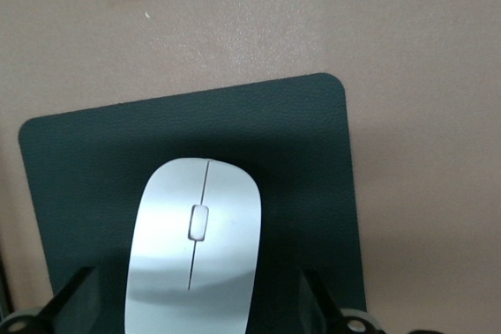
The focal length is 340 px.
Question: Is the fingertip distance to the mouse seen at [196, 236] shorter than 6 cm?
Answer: yes

